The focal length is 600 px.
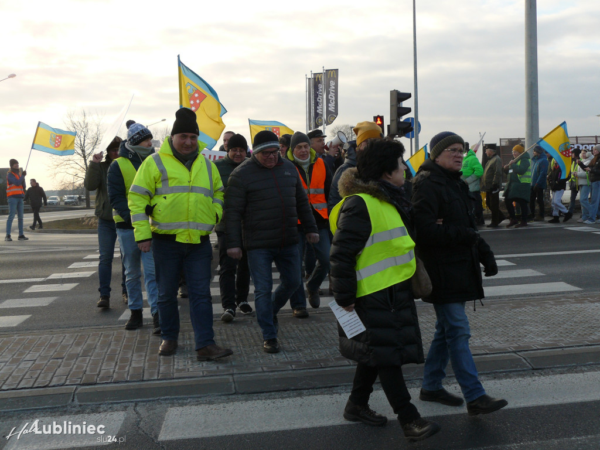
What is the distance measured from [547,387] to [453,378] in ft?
2.15

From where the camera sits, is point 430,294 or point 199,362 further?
point 199,362

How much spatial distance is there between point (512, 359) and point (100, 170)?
490cm

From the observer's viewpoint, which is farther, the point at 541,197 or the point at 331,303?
the point at 541,197

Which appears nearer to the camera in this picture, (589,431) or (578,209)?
(589,431)

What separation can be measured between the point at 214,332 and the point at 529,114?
1333 centimetres

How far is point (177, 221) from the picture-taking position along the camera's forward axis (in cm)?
502

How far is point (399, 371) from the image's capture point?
3465 mm

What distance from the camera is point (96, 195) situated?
7027 mm

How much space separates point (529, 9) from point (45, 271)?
13.6 meters

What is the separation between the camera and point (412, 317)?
351 cm

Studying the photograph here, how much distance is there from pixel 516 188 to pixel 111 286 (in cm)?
968

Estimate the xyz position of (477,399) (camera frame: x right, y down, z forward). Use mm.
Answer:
(1105, 1087, 3752)

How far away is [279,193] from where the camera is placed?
5449 mm

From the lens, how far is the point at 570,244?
444 inches

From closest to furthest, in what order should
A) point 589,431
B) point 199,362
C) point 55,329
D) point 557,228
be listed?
point 589,431, point 199,362, point 55,329, point 557,228

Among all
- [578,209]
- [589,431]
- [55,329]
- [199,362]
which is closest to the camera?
[589,431]

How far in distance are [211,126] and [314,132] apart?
115 inches

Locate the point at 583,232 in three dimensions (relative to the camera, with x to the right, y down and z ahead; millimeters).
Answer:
(6040, 169, 12867)

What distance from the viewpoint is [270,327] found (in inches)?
209

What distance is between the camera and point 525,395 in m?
4.14

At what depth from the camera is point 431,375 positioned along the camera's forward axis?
13.4ft

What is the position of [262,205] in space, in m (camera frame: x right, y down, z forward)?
(-0.33, -0.17, 5.39)
